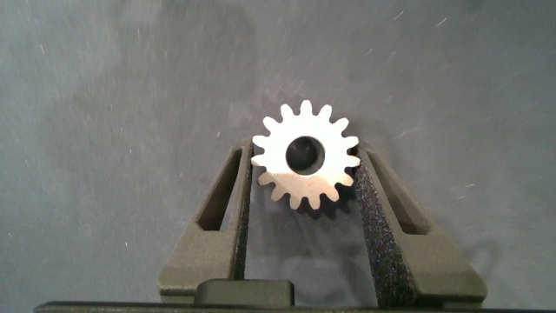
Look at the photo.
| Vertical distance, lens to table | 14.1 centimetres. |
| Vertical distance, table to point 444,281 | 7.8 centimetres. |
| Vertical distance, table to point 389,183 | 4.5 centimetres. |
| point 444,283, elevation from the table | 7.8 centimetres. |
